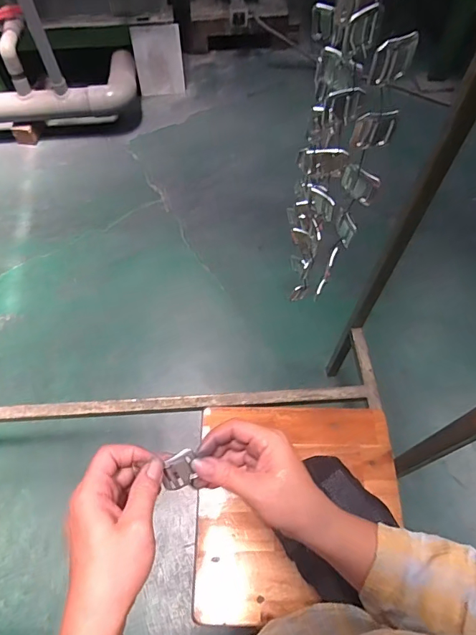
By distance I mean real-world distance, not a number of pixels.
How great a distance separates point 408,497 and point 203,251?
1109 mm

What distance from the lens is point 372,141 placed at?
0.339 m

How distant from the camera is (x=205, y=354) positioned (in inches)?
56.88

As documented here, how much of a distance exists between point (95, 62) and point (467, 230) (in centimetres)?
178.5

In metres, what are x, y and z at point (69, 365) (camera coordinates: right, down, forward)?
(-0.552, 0.158, 1.396)

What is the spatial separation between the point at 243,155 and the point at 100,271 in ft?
2.587

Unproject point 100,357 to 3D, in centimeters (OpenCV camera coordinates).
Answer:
(-45.9, 13.3, 142.6)

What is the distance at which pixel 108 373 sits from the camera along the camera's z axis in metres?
1.423

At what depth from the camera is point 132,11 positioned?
1.804 metres

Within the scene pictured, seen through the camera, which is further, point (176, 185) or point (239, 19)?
point (239, 19)

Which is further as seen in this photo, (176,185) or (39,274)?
(176,185)

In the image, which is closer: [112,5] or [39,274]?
[39,274]

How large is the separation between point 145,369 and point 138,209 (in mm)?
663

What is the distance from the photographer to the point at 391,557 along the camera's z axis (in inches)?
12.64

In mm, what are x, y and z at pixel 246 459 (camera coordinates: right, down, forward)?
(8, 129, 388)

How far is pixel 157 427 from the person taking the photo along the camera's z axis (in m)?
1.333

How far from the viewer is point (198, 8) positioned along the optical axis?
222.1 cm

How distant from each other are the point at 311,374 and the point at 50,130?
165.5 cm

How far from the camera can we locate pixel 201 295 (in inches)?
57.62

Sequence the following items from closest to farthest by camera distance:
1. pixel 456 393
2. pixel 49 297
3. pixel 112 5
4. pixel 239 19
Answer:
pixel 456 393, pixel 49 297, pixel 112 5, pixel 239 19

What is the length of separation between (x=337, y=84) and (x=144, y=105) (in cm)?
191.0

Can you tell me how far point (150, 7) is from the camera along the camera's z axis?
182.6 cm

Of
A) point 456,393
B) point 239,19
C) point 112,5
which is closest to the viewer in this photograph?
point 456,393
